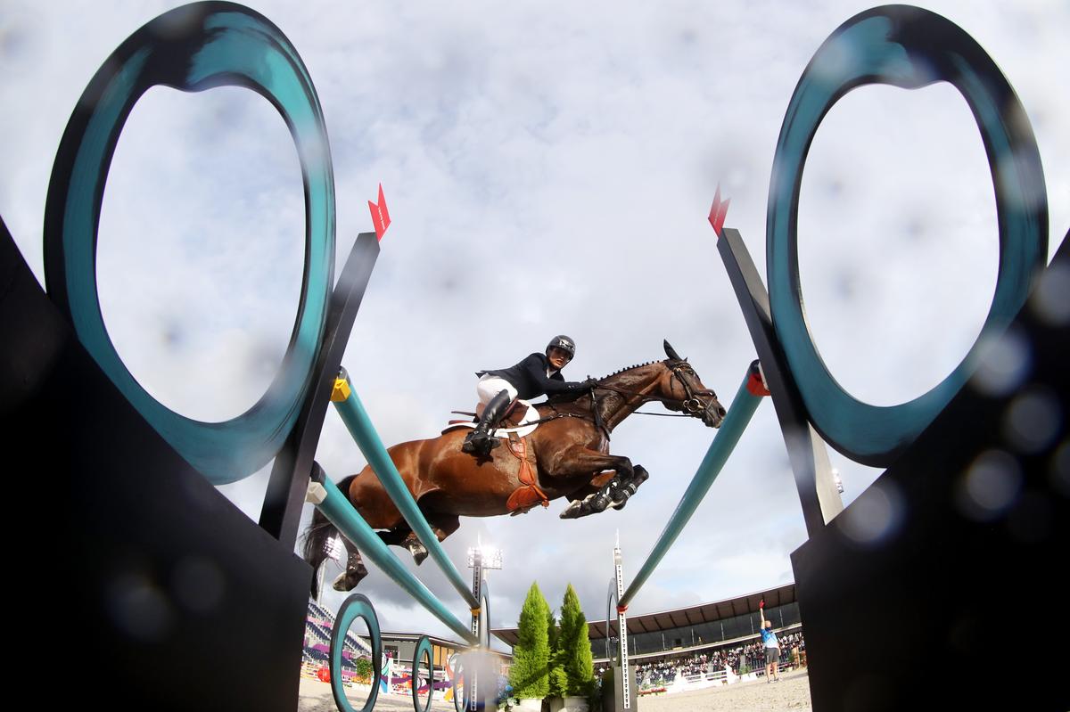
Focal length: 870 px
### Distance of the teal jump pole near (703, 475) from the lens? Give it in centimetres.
415.0 centimetres

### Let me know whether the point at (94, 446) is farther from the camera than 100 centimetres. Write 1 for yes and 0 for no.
1

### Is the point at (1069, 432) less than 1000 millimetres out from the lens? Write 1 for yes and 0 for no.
0

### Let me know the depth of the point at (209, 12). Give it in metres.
2.380 metres

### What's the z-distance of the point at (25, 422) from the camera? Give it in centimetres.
177.5 centimetres

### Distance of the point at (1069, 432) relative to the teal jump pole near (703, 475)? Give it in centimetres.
239.6 centimetres

